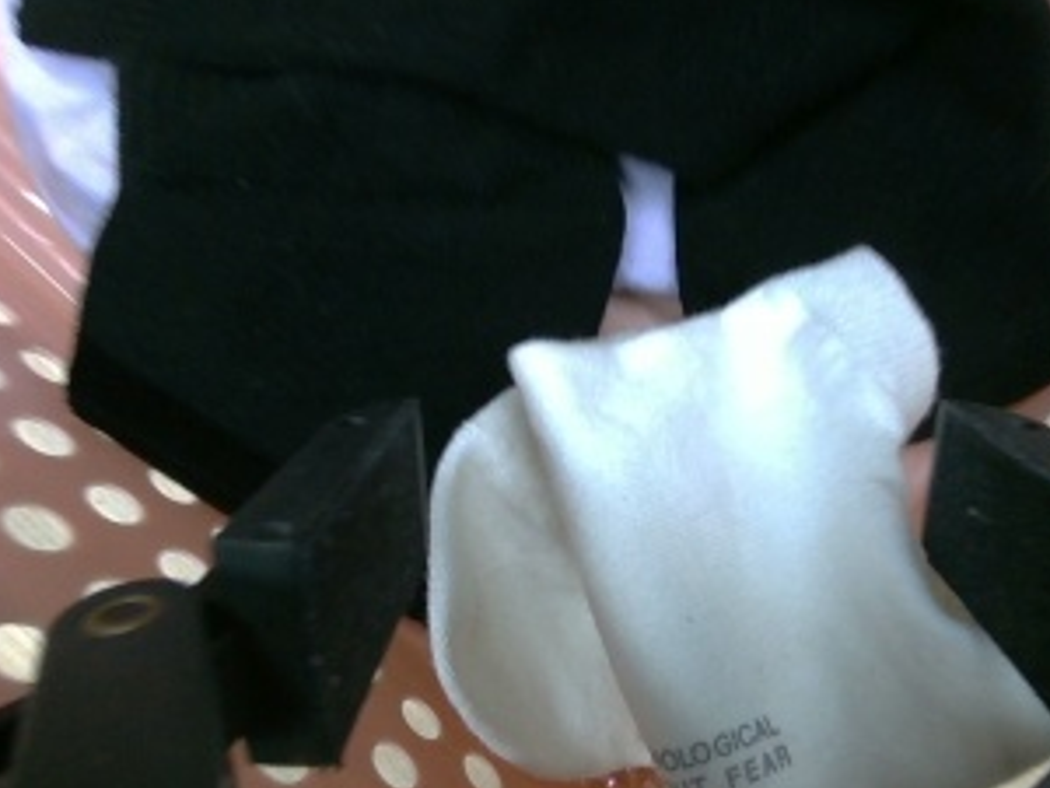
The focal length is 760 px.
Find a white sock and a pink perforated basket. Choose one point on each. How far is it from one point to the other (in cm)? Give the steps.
White sock: pixel (673, 481), depth ≈ 10.9 cm
Pink perforated basket: pixel (19, 513), depth ≈ 10.2 cm
Offset across the image ≈ 8.9 cm
Depth offset = 10.9 − 10.2 = 0.7 cm
Straight-line distance = √(offset across the image² + depth offset²) = √(8.9² + 0.7²) = 8.9 cm
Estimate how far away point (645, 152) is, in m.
0.13
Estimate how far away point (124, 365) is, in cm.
12.0
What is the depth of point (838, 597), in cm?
9.2
